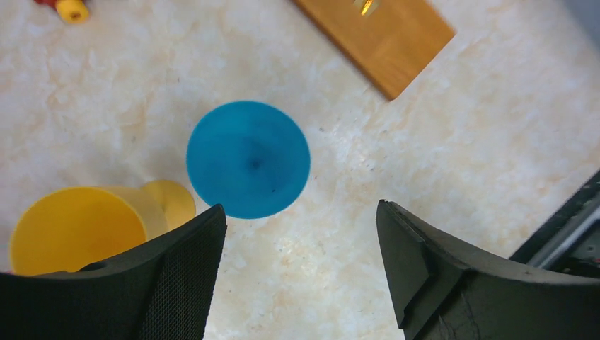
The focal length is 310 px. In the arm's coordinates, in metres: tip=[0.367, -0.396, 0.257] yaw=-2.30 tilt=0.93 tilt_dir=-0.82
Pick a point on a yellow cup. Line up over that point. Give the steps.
Yellow cup: pixel (86, 223)
Where the gripper would land: (292, 202)
Gap right in the image ≈ -0.142 m
Gap up in the image ≈ -0.014 m
Image right, in the arm's axes = (cos(yaw), sin(yaw)) = (cos(-2.30), sin(-2.30)) = (-0.666, -0.746)
Image up, in the arm's axes = (-sin(yaw), cos(yaw)) = (0.746, -0.666)
Move = gap right * image right + gap up * image up = -0.142 * (-0.666, -0.746) + (-0.014) * (0.746, -0.666) = (0.084, 0.115) m
New position = tip + move = (0.367, -0.396) + (0.084, 0.115) = (0.451, -0.281) m
Length of the move = sqrt(0.084^2 + 0.115^2) = 0.142 m
Lined up before moving (within 0.02 m)? 0.142 >= 0.02, so no
